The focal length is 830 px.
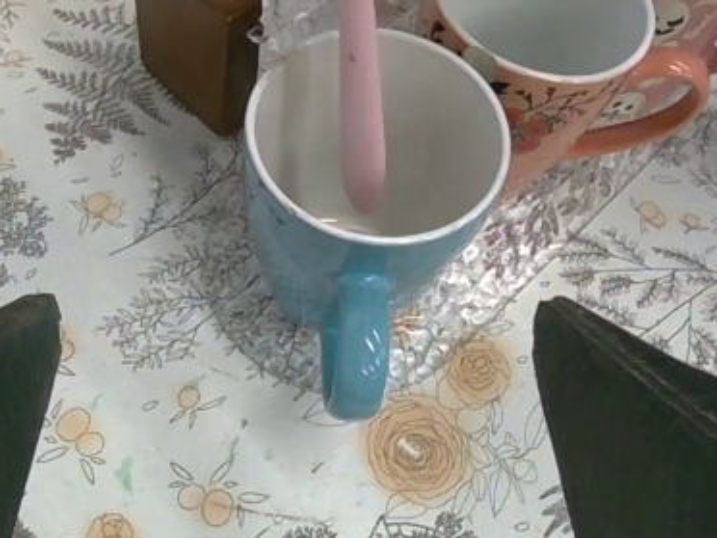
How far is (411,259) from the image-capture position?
244mm

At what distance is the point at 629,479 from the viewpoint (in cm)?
11.2

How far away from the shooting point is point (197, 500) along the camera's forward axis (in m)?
0.302

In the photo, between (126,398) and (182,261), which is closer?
(126,398)

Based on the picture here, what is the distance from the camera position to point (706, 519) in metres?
0.092

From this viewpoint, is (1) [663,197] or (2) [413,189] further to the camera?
(1) [663,197]

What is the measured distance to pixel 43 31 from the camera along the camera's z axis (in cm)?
38.4

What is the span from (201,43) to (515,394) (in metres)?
0.190

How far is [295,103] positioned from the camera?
275 mm

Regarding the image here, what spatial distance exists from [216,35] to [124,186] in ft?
0.268

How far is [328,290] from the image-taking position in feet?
0.879

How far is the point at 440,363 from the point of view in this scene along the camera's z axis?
342mm

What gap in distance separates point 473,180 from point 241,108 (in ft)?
0.437

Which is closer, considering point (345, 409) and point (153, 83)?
point (345, 409)

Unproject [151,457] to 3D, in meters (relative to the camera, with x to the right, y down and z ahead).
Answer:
(-0.076, 0.069, 0.305)

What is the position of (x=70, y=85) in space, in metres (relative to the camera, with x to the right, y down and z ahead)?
(-0.134, -0.085, 0.372)

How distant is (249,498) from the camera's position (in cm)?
30.6

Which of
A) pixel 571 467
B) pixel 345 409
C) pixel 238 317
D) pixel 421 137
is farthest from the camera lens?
pixel 238 317

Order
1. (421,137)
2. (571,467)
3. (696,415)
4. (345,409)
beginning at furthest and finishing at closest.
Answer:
(421,137), (345,409), (571,467), (696,415)

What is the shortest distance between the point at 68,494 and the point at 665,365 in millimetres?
242

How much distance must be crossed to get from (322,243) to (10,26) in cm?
23.8

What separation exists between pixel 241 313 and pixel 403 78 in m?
0.118

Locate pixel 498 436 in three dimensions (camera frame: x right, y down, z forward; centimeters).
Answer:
(5.4, 6.5, 33.2)
